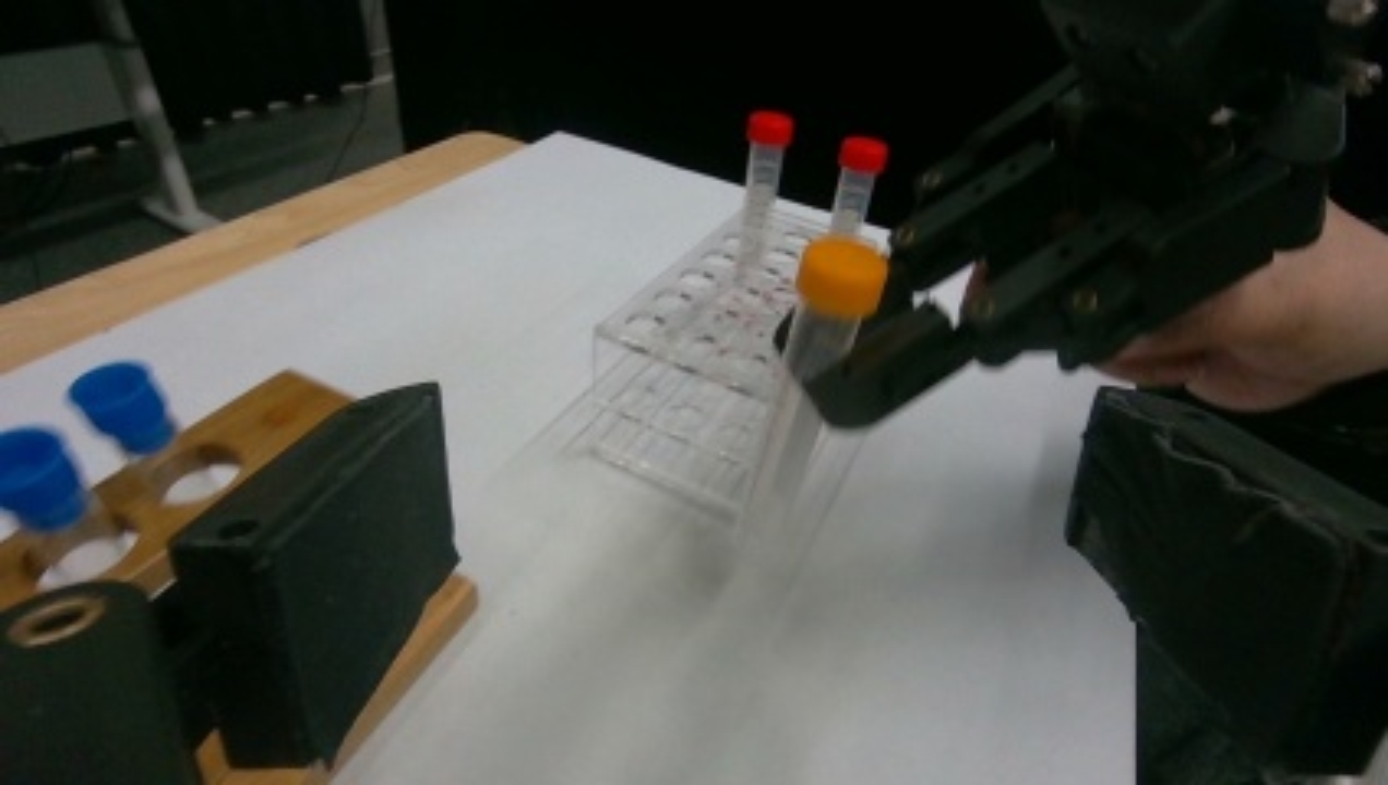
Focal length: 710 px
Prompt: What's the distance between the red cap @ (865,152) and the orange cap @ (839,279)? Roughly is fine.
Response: Approx. 19 centimeters.

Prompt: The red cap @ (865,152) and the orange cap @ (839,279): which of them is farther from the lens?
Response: The red cap.

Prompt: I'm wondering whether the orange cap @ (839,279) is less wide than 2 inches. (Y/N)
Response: Y.

